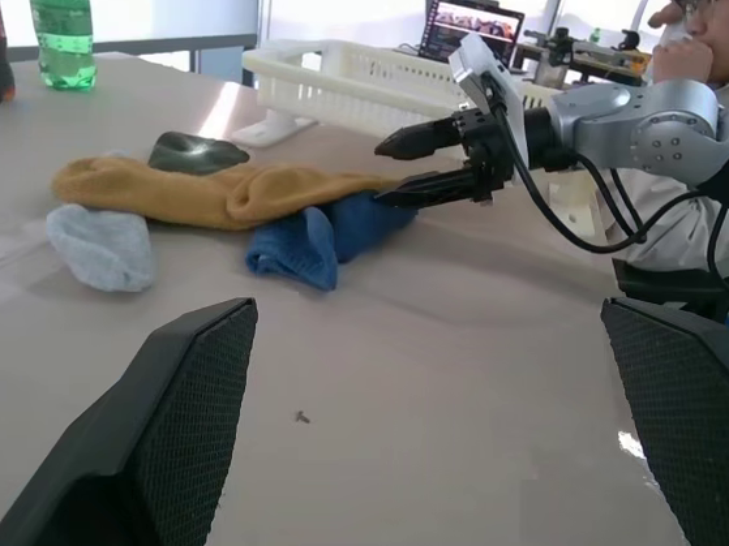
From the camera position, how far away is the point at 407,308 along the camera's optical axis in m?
0.340

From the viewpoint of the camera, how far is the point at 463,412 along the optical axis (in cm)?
26.2

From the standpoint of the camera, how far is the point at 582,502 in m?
0.224

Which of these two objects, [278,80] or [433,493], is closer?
[433,493]

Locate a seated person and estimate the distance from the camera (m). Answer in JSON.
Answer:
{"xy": [728, 17], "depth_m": 0.768}

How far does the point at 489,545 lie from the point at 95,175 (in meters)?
0.339

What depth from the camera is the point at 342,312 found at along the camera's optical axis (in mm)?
325

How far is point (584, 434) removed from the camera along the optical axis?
261 millimetres

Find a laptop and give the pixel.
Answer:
(470, 25)

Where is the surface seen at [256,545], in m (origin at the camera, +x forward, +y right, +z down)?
(0.188, -0.039, 0.100)

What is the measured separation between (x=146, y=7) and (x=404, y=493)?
1198 millimetres

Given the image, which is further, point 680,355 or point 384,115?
point 384,115

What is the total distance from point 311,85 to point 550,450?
371 mm

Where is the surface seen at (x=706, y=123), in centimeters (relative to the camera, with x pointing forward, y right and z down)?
(32.9, 22.5, -9.9)

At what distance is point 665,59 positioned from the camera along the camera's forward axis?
2.465 ft

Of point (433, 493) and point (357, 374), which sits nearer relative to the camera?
point (433, 493)

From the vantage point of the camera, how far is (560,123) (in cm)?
36.5

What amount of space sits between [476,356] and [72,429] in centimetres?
26.5

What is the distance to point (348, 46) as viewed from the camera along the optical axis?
0.702 metres
